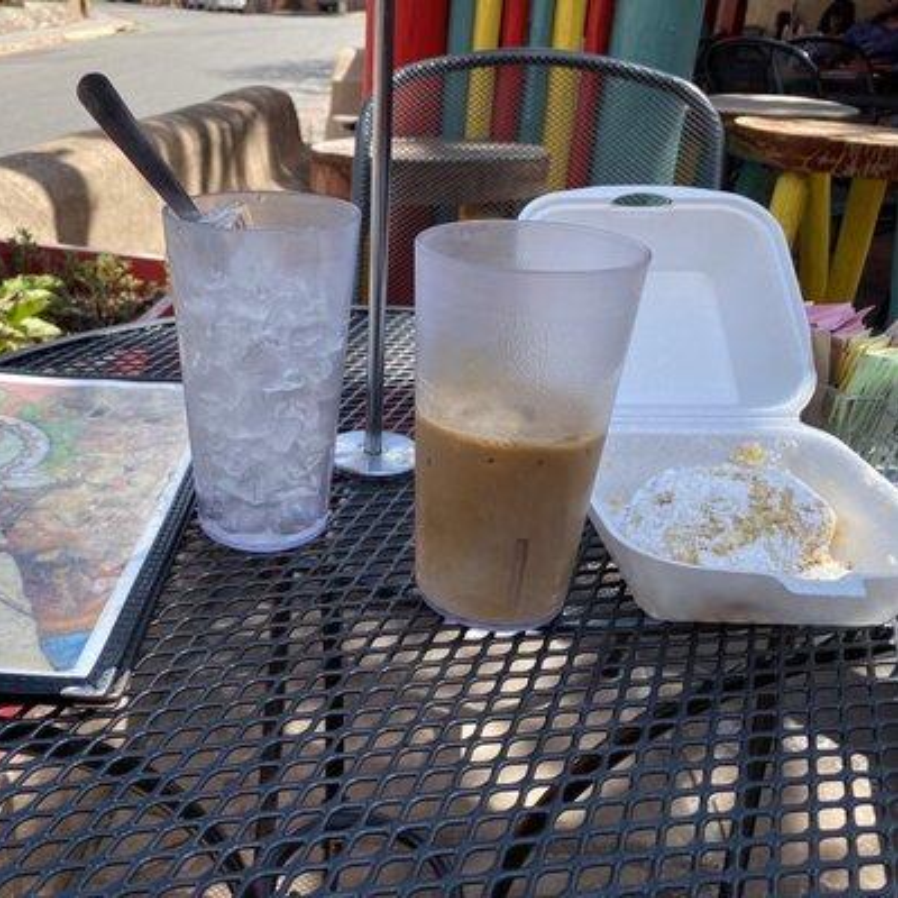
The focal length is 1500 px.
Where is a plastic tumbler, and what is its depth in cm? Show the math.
Location: (515, 409)
Edges: (483, 625), (542, 225)
Size in the image = √((542 − 483)² + (625 − 225)²) = 404 px
Actual size ≈ 15.8 cm
Depth = focal length × actual size / size in the image = 1500 × 15.8 / 404 = 58.7 cm
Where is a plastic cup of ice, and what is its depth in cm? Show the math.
Location: (263, 360)
Edges: (259, 548), (263, 194)
Size in the image = √((263 − 259)² + (548 − 194)²) = 354 px
Actual size ≈ 14.6 cm
Depth = focal length × actual size / size in the image = 1500 × 14.6 / 354 = 61.9 cm
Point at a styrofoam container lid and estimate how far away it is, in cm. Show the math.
Location: (703, 304)
Edges: (627, 187), (777, 418)
Size in the image = √((777 − 627)² + (418 − 187)²) = 275 px
Actual size ≈ 12.7 cm
Depth = focal length × actual size / size in the image = 1500 × 12.7 / 275 = 69.3 cm
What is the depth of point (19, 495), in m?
0.648
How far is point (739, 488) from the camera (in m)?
0.622
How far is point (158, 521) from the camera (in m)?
0.639
